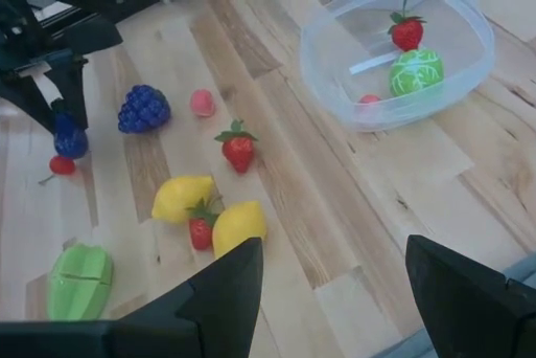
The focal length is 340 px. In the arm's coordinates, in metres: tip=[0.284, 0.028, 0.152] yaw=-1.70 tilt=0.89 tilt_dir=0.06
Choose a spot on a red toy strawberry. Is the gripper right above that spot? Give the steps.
Red toy strawberry: at (237, 140)
Spot straight below the gripper: (367, 325)
Offset right in the image ≈ -0.110 m
Offset up in the image ≈ 0.170 m
Image right, in the arm's axes = (cos(yaw), sin(yaw)) = (cos(-1.70), sin(-1.70)) = (-0.129, -0.992)
Image up, in the arm's axes = (-sin(yaw), cos(yaw)) = (0.992, -0.129)
Move = offset right × image right + offset up × image up = -0.110 × (-0.129, -0.992) + 0.170 × (0.992, -0.129) = (0.183, 0.087) m
Goal = tip + move = (0.284, 0.028) + (0.183, 0.087) = (0.467, 0.115) m
Distance to move = √(0.183² + 0.087²) = 0.203 m
Lined up (within 0.02 m)? 0.203 ≥ 0.02, so no
